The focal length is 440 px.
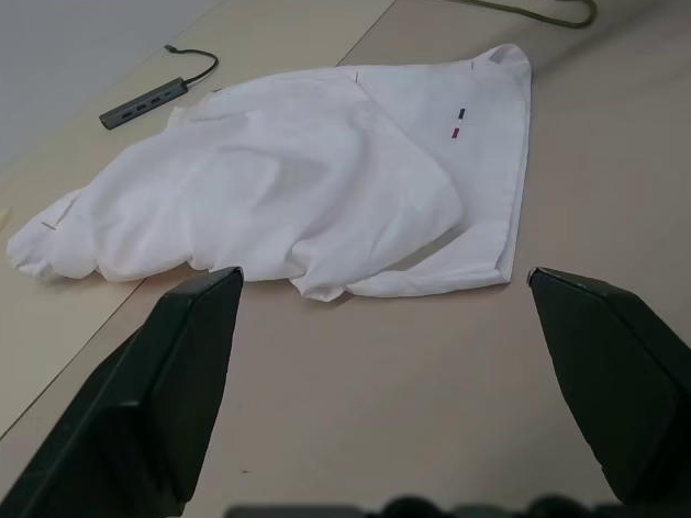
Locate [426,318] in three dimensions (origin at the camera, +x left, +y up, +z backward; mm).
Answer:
(-44, -33, -234)

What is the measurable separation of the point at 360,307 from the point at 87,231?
0.221 metres

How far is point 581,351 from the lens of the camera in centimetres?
8.2

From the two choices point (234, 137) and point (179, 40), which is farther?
point (179, 40)

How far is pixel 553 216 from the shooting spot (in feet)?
0.839

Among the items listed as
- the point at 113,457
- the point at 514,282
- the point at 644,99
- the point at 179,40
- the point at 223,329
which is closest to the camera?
the point at 113,457

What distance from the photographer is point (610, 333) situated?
0.074 metres

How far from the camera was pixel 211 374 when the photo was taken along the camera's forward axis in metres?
0.080

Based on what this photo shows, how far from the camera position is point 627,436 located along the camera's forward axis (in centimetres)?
6.9

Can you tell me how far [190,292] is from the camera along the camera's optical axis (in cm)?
7.8

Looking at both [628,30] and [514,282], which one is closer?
[514,282]

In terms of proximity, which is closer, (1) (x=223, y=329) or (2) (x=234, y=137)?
(1) (x=223, y=329)

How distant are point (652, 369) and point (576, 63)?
370 mm

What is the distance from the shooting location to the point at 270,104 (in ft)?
1.345

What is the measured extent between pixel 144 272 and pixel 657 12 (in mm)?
472

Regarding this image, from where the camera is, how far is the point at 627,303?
0.246 feet

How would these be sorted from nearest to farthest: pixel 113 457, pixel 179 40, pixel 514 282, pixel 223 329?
1. pixel 113 457
2. pixel 223 329
3. pixel 514 282
4. pixel 179 40

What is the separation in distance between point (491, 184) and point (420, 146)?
0.213ft

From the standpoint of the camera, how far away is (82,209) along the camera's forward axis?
0.322m

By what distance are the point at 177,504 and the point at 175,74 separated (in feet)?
2.179

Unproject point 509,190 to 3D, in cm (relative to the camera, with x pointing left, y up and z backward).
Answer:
(-10.2, 4.3, -26.9)

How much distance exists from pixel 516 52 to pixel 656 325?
0.383 m

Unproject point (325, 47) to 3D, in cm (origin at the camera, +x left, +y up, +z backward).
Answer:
(2.4, 25.8, -52.3)
